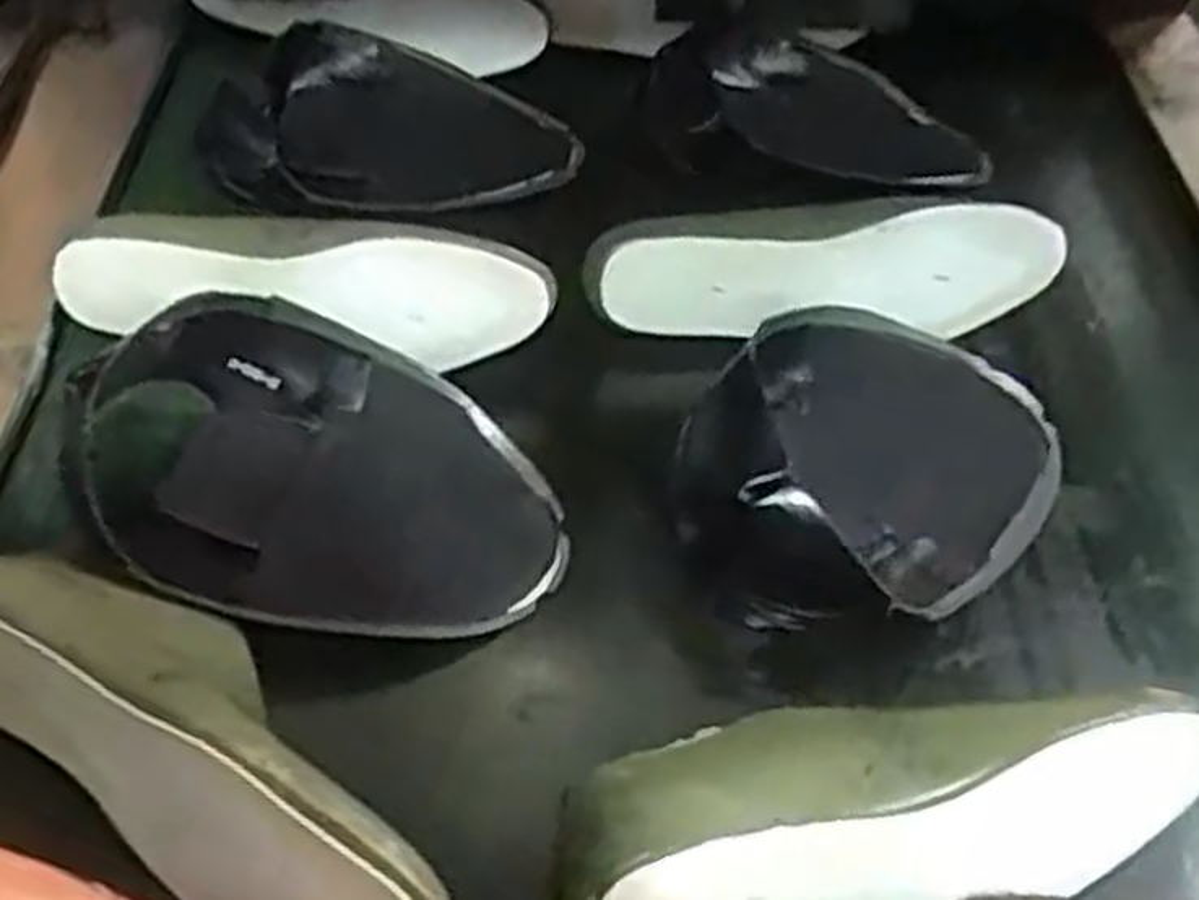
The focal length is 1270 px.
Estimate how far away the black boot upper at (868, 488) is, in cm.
71.4
